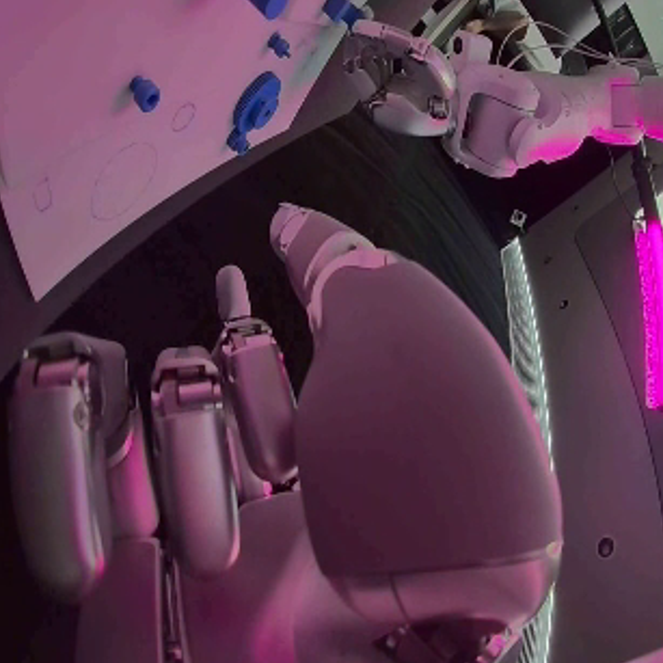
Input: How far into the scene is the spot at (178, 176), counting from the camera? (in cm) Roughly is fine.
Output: Around 24 centimetres
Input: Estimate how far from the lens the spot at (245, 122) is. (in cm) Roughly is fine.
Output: Around 26 centimetres
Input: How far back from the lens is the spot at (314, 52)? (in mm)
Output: Around 283 millimetres
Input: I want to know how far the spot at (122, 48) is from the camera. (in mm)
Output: Around 95 millimetres
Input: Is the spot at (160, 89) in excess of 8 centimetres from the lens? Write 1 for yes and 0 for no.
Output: 1
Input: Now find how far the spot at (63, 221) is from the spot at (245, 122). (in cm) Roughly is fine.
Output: Around 19 centimetres
